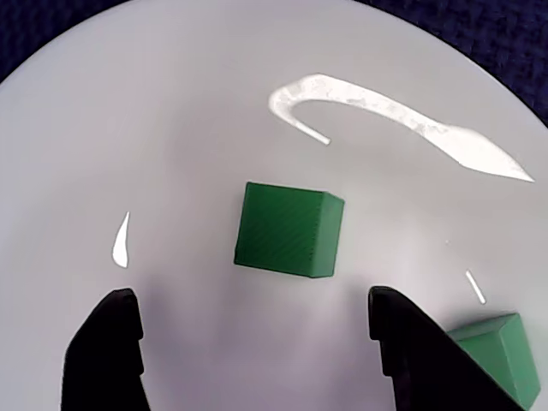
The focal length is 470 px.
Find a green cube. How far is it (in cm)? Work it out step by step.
Pixel: (289, 226)
Edge pixels: (241, 222), (338, 237)
Apparent size = sqrt((338 - 241)^2 + (237 - 222)^2) = 98 px
Real size ≈ 2.6 cm
Distance from the camera = focal length * real size / apparent size = 470 * 2.6 / 98 = 12.5 cm
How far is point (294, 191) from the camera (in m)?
0.118
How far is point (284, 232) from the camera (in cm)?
11.7
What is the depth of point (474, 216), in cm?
11.7
